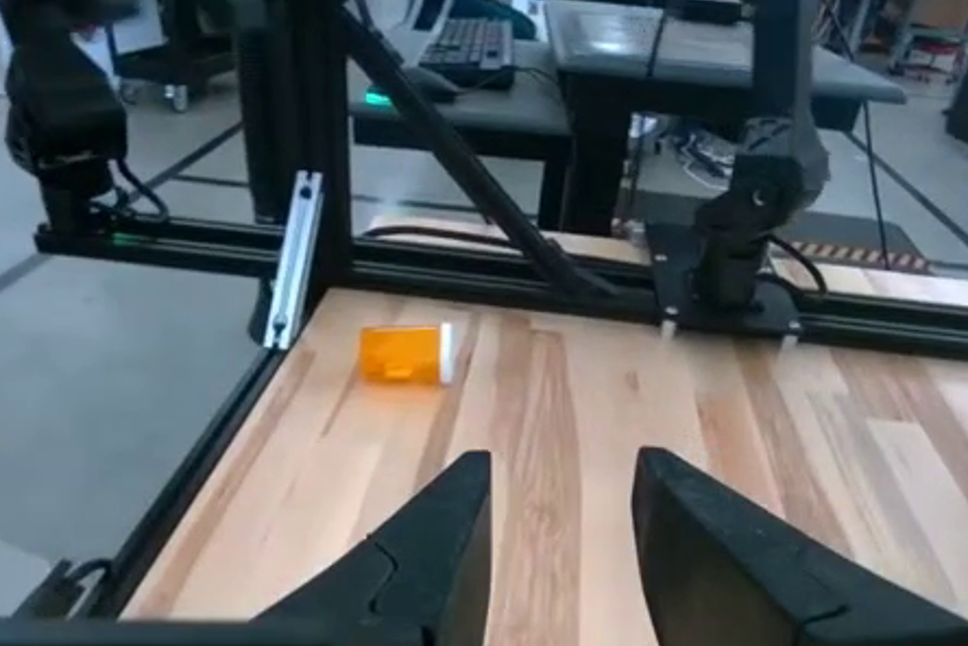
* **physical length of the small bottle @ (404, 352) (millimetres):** 69
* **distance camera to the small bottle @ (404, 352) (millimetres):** 525
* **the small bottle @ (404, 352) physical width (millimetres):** 41
